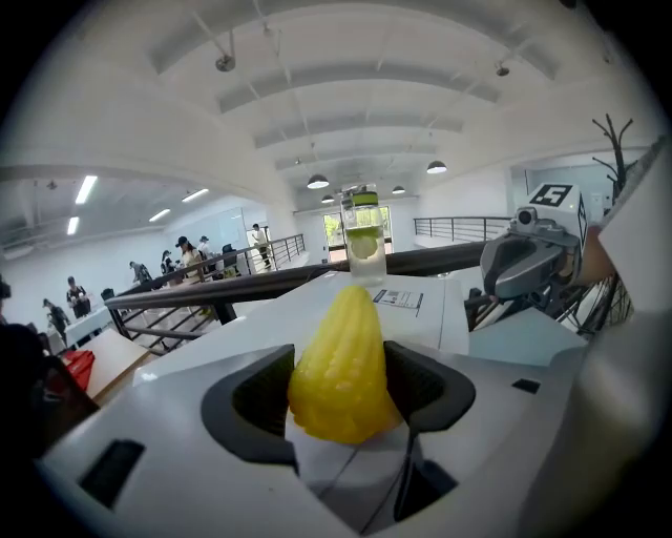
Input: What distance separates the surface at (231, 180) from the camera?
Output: 241.1 centimetres
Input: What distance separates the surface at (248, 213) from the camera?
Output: 444.6 centimetres
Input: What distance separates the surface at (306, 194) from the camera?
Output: 652.1 centimetres
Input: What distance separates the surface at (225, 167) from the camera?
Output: 219.5 centimetres
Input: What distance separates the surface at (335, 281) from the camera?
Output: 36.5 centimetres
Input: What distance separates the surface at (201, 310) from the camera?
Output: 238.7 centimetres
